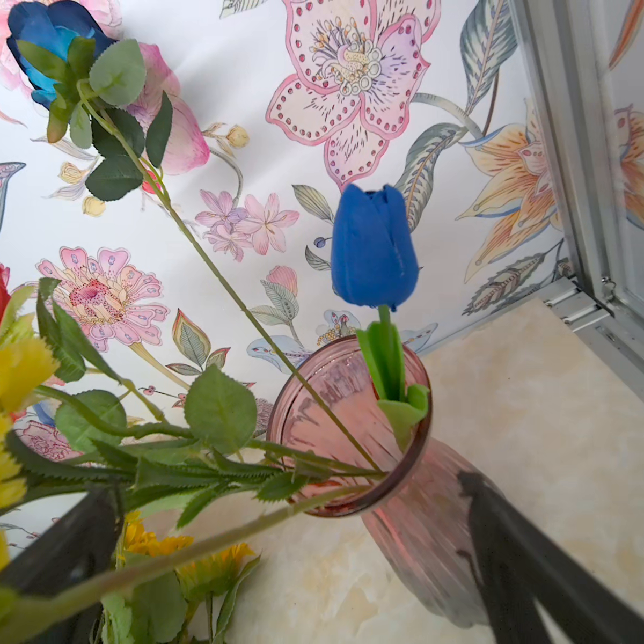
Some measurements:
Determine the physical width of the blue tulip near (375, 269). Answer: approximately 1.2 inches
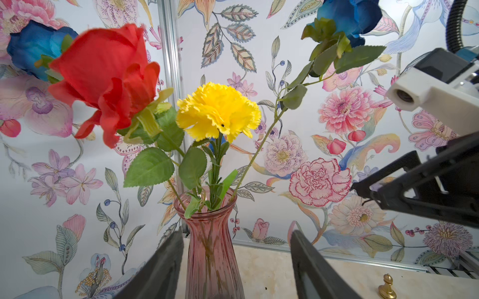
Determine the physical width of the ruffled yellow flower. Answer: approximately 3.0 inches
